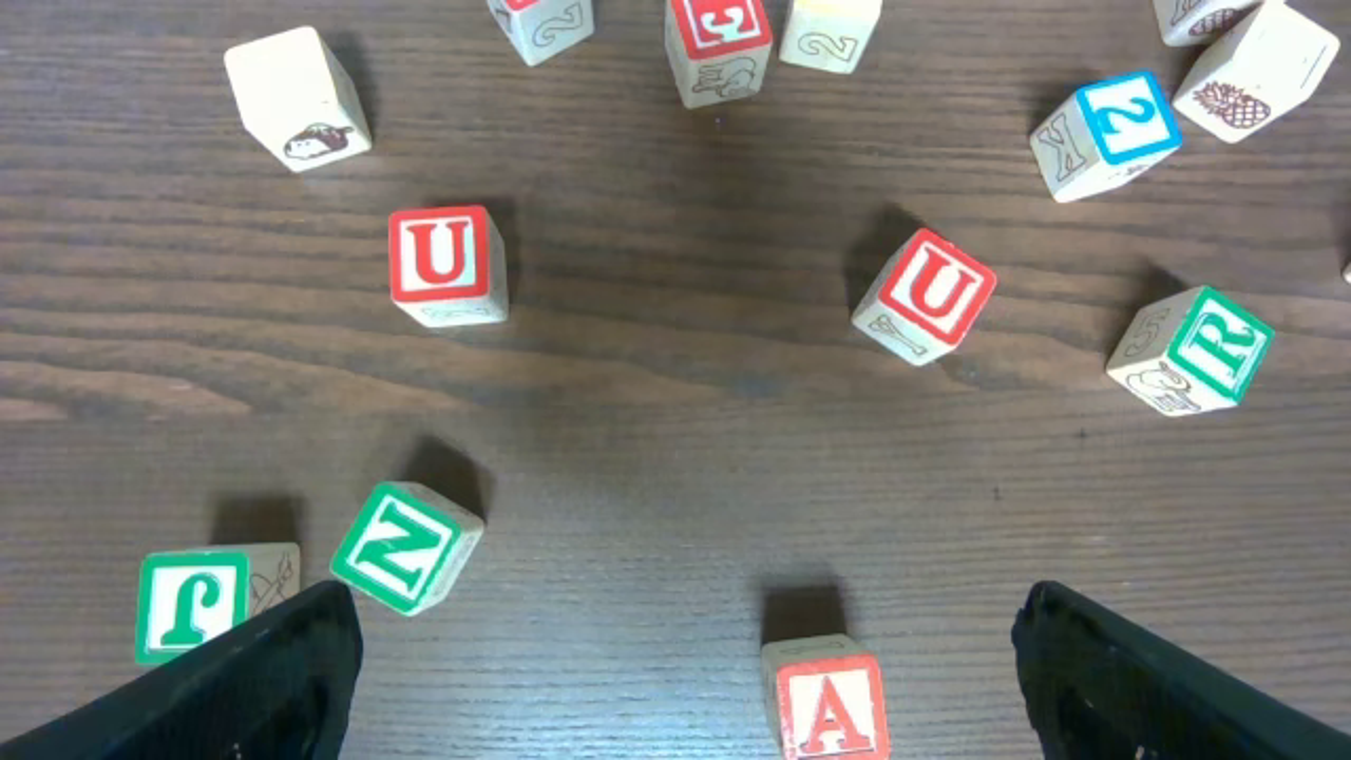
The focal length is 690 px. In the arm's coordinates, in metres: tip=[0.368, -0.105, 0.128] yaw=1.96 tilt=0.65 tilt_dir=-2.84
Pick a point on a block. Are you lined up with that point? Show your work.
Block: pixel (830, 708)
Spot straight below the gripper: (650, 561)
Offset right in the picture ≈ 0.051 m
Offset up in the picture ≈ -0.038 m
Picture right, in the arm's axes = (cos(yaw), sin(yaw)) = (cos(1.96), sin(1.96)) = (-0.379, 0.925)
Picture up, in the arm's axes = (-sin(yaw), cos(yaw)) = (-0.925, -0.379)
Move = offset right × picture right + offset up × picture up = 0.051 × (-0.379, 0.925) + (-0.038) × (-0.925, -0.379) = (0.016, 0.062) m
New position = tip + move = (0.368, -0.105) + (0.016, 0.062) = (0.384, -0.043) m
Length of the move = √(0.016² + 0.062²) = 0.064 m
Lined up (within 0.02 m)? 0.064 ≥ 0.02, so no
